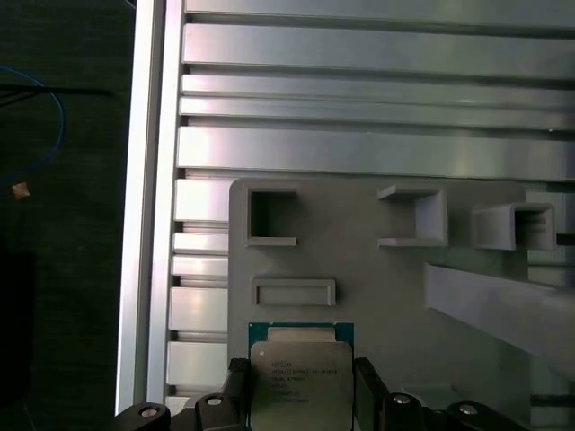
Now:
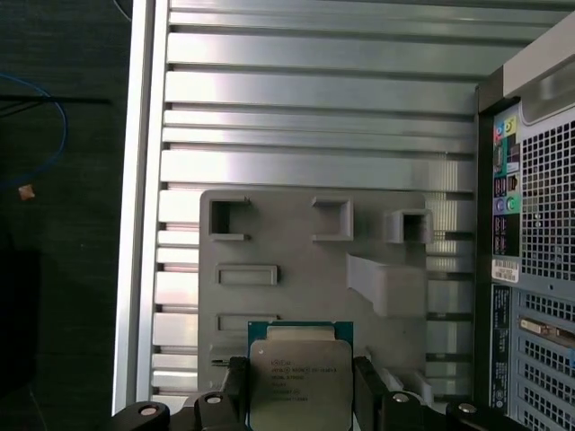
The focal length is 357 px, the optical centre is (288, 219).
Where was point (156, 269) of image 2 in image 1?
[171, 284]
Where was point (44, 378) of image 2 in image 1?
[39, 391]
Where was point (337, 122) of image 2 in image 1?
[408, 90]
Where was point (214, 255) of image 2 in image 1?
[249, 265]
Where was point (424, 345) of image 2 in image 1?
[528, 384]
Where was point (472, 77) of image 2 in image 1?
out of view
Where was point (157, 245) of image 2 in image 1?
[172, 252]
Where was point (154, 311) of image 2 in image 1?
[169, 339]
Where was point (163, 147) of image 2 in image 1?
[179, 125]
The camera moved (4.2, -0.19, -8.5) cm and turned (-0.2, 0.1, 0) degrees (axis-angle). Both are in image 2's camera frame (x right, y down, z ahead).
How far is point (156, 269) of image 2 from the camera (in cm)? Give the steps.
Match in image 1: (171, 284)
Lens distortion: small
Corrected for the turn = (171, 284) rotated by (0.2, -0.1, 0) degrees = (170, 283)
Disparity in x = 170 - 156 = 14 px
Pixels from centre = 170 - 288 = -118 px
Depth = (focal length · move right - pixels from centre · move ahead) / disparity = (357 · 4.2 - (-118) · (-8.5)) / 14 = (1499.4 - 1003) / 14 = 496.4 / 14 = 35.5 cm
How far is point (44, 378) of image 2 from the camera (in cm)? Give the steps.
Match in image 1: (39, 391)
Lens distortion: small
Corrected for the turn = (39, 391) rotated by (0.2, -0.1, 0) degrees = (38, 390)
Disparity in y = 390 - 378 = 12 px
Pixels from centre = 390 - 219 = 171 px
Depth = (focal length · move down - pixels from centre · move ahead) / disparity = (357 · (-0.19) - 171 · (-8.5)) / 12 = (-67.83 - (-1453.5)) / 12 = 1385.67 / 12 = 115.5 cm
